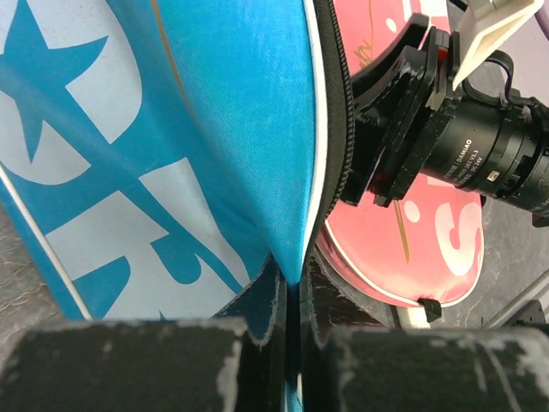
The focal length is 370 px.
**Question:** How far does the spot at (30, 295) lie from the point of view of this shot?
(A) 36.4 centimeters (B) 20.5 centimeters (C) 11.6 centimeters
**Answer:** B

**Question:** How much extra depth does the spot at (418, 106) have over the spot at (254, 133)?
(A) 13.5 centimeters (B) 6.8 centimeters
**Answer:** B

**Question:** Tell me the distance from the camera to the spot at (528, 201).
(A) 37.7 centimeters (B) 20.3 centimeters
**Answer:** B

**Question:** Depth estimate for the spot at (55, 78), please.
(A) 21.9 centimeters (B) 12.0 centimeters
**Answer:** A

**Question:** Estimate how far from the lens the spot at (537, 179) is.
(A) 19.3 centimeters (B) 9.7 centimeters
**Answer:** A

**Question:** Estimate, in the real 3D scene, the distance from the spot at (30, 295) to the spot at (55, 78).
(A) 12.2 centimeters (B) 5.6 centimeters (C) 26.6 centimeters
**Answer:** A

**Question:** Tell me the distance from the camera to the spot at (39, 221).
(A) 41.9 centimeters (B) 21.1 centimeters
**Answer:** B

